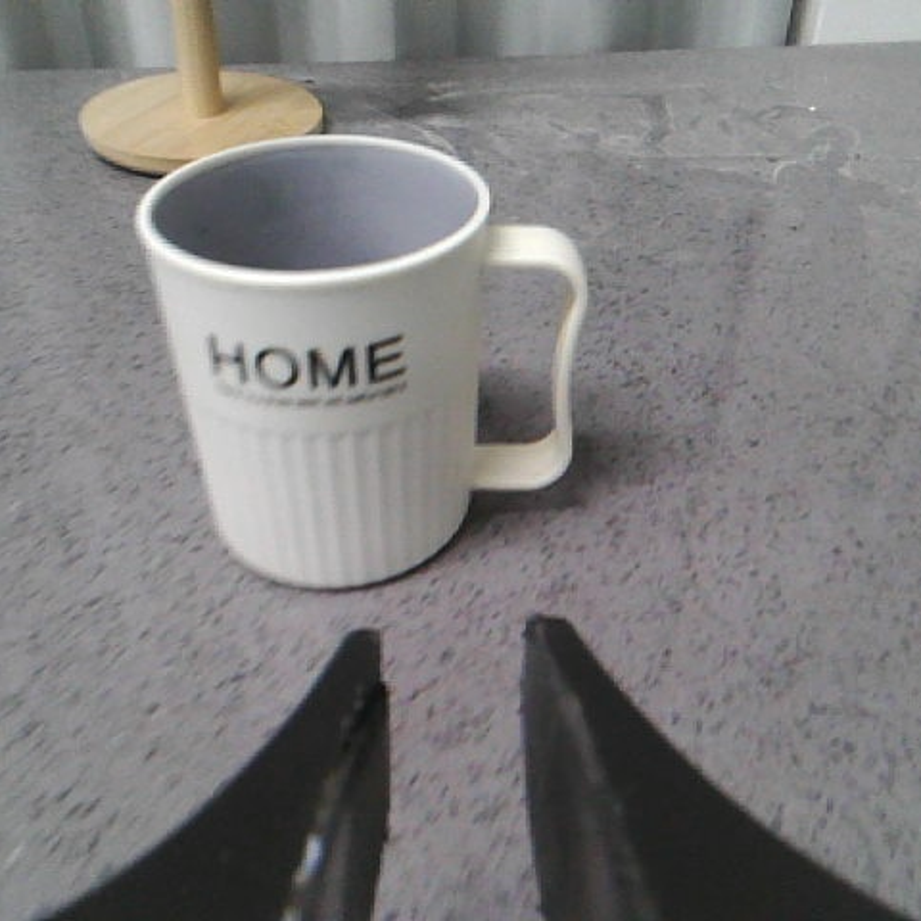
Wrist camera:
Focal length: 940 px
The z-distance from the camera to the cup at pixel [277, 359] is 21 cm.
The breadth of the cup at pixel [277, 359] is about 10 cm.
